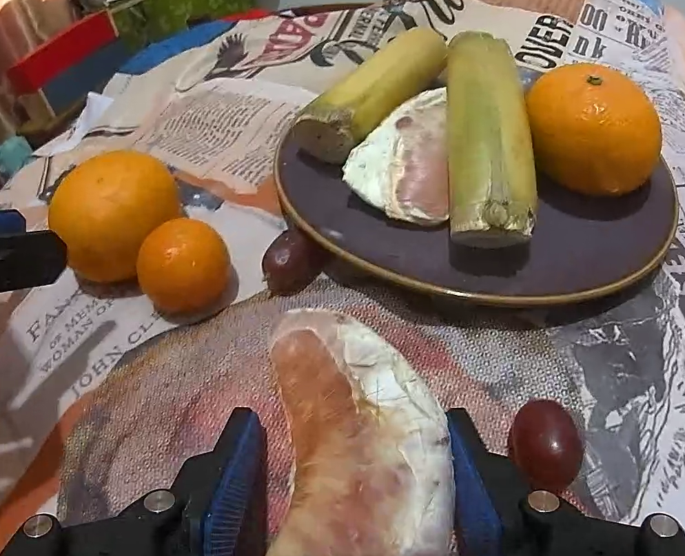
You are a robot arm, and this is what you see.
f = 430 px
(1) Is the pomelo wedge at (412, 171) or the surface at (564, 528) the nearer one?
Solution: The surface at (564, 528), it seems.
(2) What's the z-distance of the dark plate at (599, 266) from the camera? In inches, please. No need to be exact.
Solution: Its depth is about 5 in.
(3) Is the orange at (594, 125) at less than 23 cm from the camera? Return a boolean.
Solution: True
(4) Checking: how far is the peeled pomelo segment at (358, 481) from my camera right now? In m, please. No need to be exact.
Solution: The depth is 0.09 m.
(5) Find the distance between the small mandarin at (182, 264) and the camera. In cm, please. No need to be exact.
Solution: 14 cm, roughly.
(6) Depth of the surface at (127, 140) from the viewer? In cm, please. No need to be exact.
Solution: 32 cm, roughly.
